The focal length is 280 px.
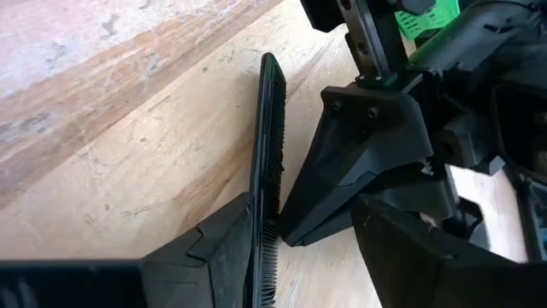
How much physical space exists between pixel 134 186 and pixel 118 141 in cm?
1.7

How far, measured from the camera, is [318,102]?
18.6cm

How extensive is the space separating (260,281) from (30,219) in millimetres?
79

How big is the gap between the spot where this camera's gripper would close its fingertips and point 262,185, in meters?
0.024

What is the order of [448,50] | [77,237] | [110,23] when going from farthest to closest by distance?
[448,50] > [110,23] > [77,237]

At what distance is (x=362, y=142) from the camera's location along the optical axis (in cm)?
12.3

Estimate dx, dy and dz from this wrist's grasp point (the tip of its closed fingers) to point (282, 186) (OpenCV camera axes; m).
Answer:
(-0.007, -0.003, 0.034)

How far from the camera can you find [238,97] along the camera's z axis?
0.454ft

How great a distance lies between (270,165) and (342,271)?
0.079 m

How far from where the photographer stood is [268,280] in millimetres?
120

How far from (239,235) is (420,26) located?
363 mm

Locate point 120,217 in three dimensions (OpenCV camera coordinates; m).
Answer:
(-0.051, 0.020, 0.090)

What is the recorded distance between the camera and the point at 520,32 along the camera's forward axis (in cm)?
12.6

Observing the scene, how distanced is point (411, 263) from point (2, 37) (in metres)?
0.130

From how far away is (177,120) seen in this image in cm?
11.3

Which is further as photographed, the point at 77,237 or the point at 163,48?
the point at 163,48

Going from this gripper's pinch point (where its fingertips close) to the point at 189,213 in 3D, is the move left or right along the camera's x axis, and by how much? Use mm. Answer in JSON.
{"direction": "left", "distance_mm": 44}

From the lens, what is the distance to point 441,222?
0.473 ft

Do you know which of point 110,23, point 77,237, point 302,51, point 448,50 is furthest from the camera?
point 302,51

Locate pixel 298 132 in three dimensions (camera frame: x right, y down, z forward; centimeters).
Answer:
(1.3, -1.4, 16.4)

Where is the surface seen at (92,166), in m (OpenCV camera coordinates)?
(-0.059, 0.003, 0.088)

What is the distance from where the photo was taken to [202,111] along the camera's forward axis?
122 millimetres

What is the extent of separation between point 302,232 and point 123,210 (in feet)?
0.235

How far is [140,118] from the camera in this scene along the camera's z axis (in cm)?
10.3

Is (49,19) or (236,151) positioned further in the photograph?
(236,151)

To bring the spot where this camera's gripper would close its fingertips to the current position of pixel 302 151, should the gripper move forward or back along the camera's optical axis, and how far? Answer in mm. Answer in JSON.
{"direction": "forward", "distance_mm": 53}

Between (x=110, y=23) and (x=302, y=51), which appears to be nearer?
(x=110, y=23)
